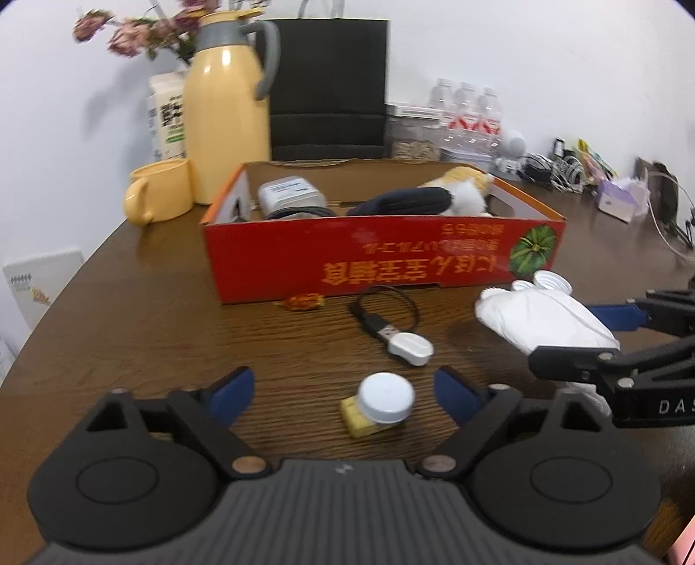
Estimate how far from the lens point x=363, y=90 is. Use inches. Maybe 20.7 in.
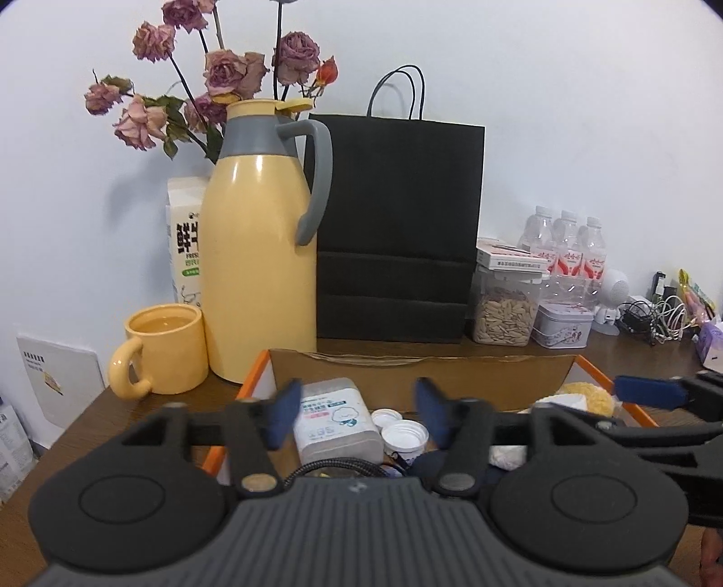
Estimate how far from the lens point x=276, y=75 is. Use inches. Maybe 13.3 in.
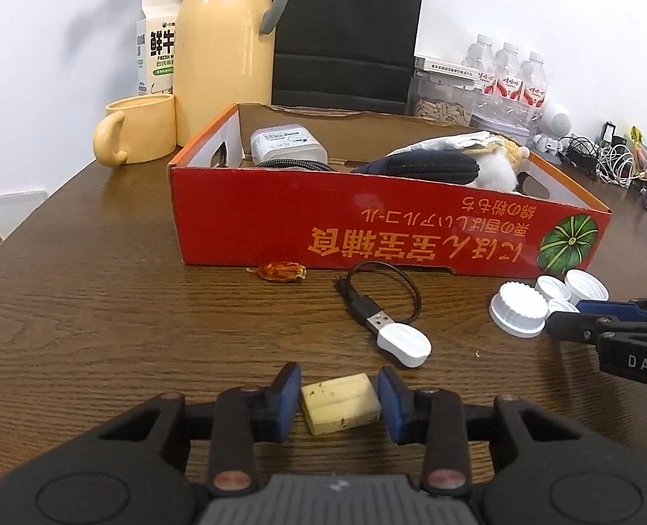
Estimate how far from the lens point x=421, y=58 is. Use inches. Maybe 19.6 in.
